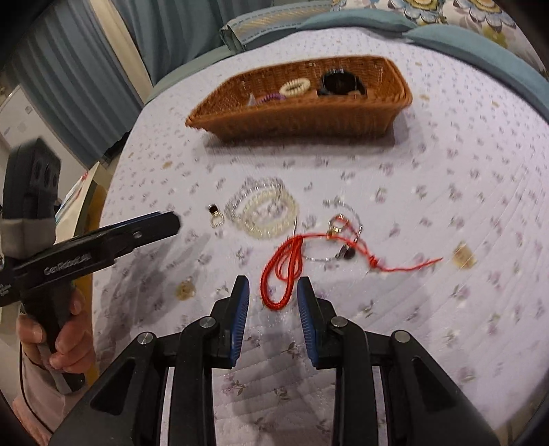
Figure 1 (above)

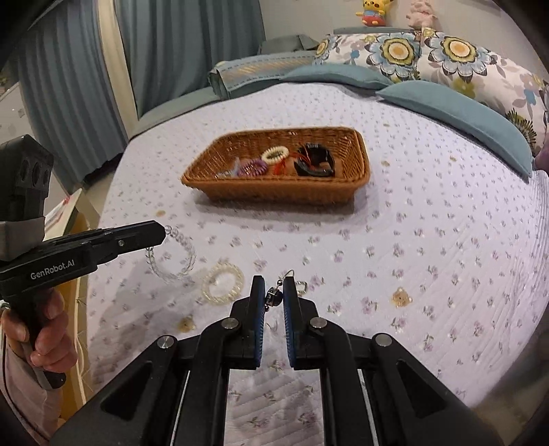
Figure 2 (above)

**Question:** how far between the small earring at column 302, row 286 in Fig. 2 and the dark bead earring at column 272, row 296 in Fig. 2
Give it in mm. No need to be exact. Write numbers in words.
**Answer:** one hundred nine millimetres

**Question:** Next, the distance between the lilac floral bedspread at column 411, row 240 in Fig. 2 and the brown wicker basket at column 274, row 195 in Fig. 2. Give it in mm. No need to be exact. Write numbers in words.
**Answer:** two hundred one millimetres

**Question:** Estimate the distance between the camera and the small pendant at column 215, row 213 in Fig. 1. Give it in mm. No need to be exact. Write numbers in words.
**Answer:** two hundred nine millimetres

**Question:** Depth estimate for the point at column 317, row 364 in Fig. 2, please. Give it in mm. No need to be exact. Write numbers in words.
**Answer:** sixty-six millimetres

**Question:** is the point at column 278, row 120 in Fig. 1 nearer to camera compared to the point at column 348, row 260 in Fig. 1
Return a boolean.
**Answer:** false

